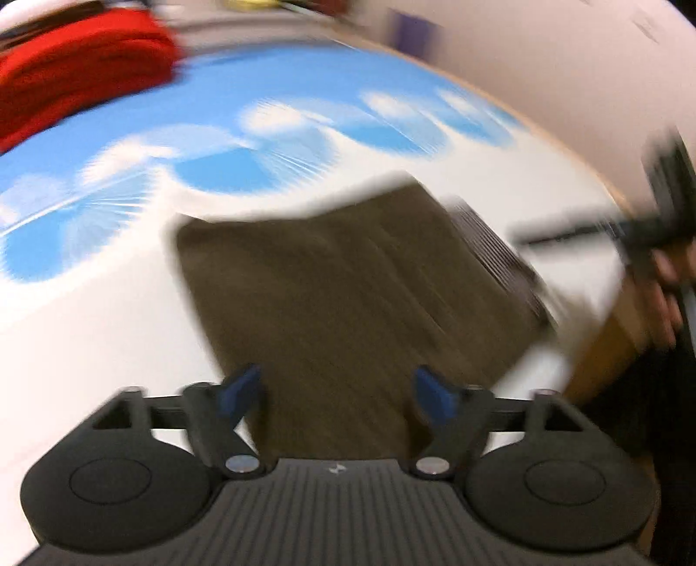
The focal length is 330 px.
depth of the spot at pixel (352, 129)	558 mm.
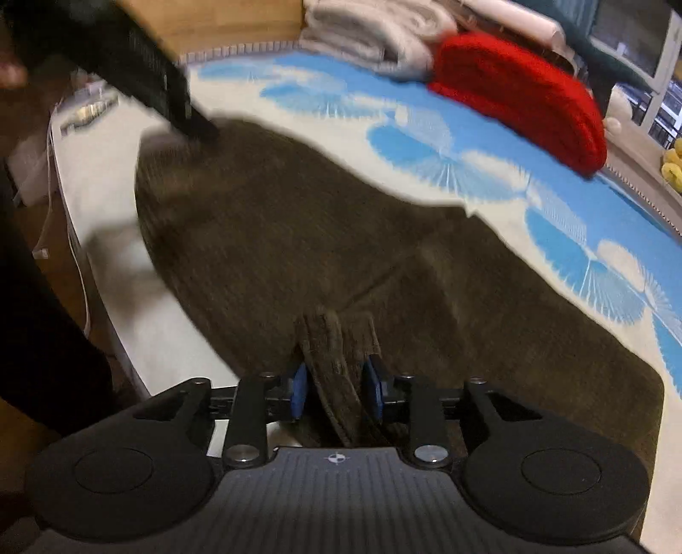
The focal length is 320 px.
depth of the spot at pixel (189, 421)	66 mm.
